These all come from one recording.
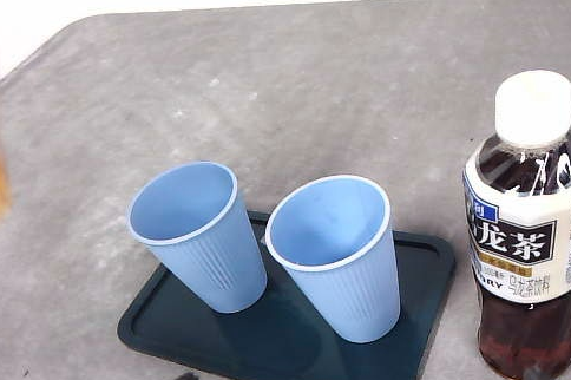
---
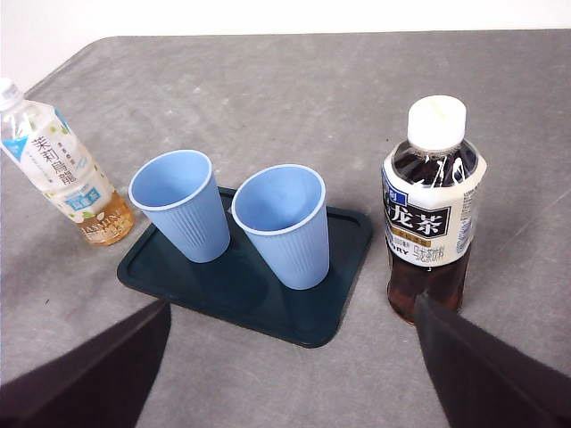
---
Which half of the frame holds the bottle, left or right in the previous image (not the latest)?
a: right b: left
a
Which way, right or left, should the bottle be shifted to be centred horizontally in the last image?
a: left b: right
b
